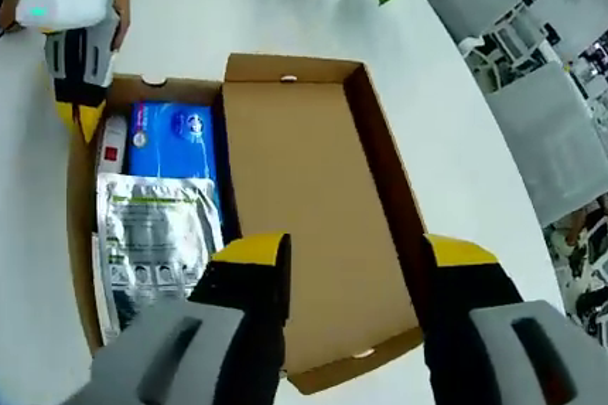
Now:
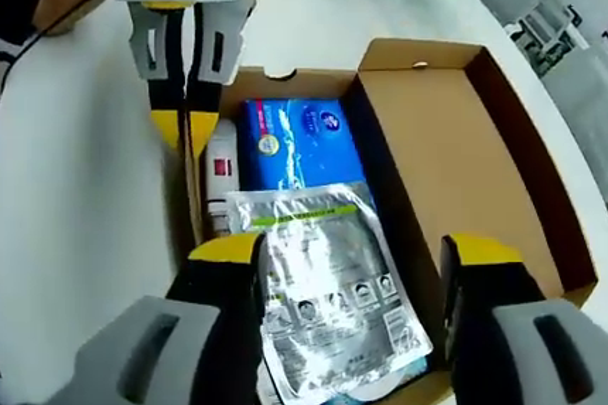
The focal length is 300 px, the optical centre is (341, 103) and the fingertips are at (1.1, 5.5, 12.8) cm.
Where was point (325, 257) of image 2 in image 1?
[164, 235]
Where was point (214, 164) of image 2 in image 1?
[105, 151]
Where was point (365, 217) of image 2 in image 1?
[204, 209]
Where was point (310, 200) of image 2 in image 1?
[159, 188]
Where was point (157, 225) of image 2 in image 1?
[63, 194]
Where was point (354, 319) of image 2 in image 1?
[178, 291]
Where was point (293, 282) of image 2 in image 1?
[135, 250]
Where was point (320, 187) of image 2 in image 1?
[170, 179]
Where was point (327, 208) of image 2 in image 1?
[173, 197]
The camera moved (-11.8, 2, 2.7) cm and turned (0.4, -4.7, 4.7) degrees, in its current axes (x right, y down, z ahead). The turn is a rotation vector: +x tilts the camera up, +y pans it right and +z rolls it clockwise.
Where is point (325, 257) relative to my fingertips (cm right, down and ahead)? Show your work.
In image 1: (164, 235)
Lens distortion: too large to triangulate
Estimated depth ≈ 19.4 cm
Right of the camera ≈ -1.1 cm
Down from the camera ≈ 11.0 cm
Offset = (right, down, depth) − fingertips = (-1.1, 11.0, 19.4) − (1.1, 5.5, 12.8) = (-2.2, 5.5, 6.6) cm
Between the fingers? no
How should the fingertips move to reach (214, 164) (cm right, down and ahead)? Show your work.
In image 1: (105, 151)
Lens distortion: too large to triangulate
Estimated depth ≈ 23.2 cm
Right of the camera ≈ -10.7 cm
Down from the camera ≈ 5.1 cm
Offset = (right, down, depth) − fingertips = (-10.7, 5.1, 23.2) − (1.1, 5.5, 12.8) = (-11.8, -0.4, 10.4) cm
Between the fingers? no
